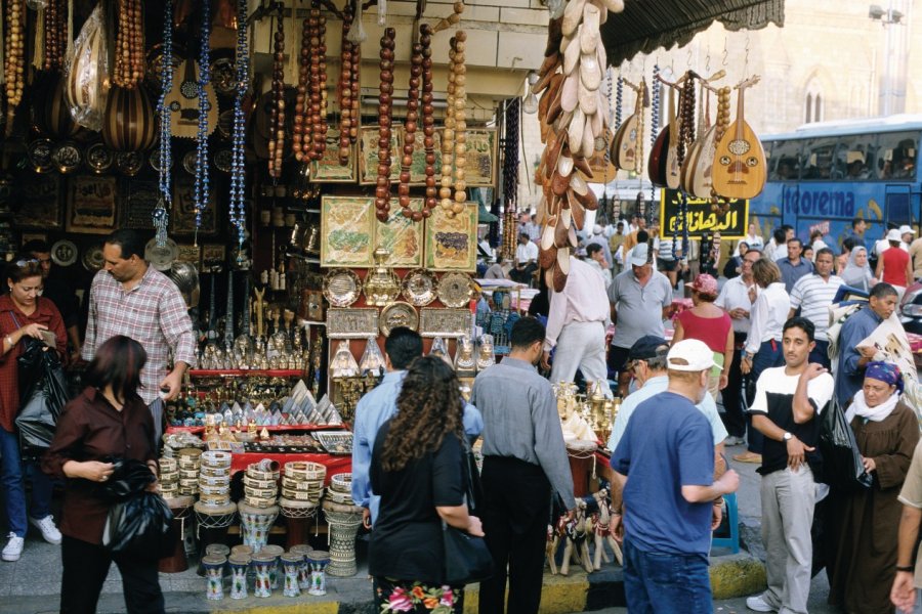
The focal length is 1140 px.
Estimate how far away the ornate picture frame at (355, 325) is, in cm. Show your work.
Edges: (325, 323), (377, 323)
Real span ≈ 34.6 cm
Apparent span = 377 - 325 = 52 px
Depth = focal length · real span / apparent span = 1140 · 34.6 / 52 = 758.5 cm
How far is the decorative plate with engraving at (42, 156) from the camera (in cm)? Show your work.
Edges: (40, 139), (40, 173)
Real span ≈ 28.7 cm
Apparent span = 173 - 139 = 34 px
Depth = focal length · real span / apparent span = 1140 · 28.7 / 34 = 962.3 cm
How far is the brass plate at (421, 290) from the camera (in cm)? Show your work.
Edges: (419, 268), (419, 307)
Real span ≈ 25.9 cm
Apparent span = 307 - 268 = 39 px
Depth = focal length · real span / apparent span = 1140 · 25.9 / 39 = 757.1 cm
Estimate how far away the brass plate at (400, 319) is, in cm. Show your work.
Edges: (378, 318), (419, 318)
Real span ≈ 27.3 cm
Apparent span = 419 - 378 = 41 px
Depth = focal length · real span / apparent span = 1140 · 27.3 / 41 = 759.1 cm
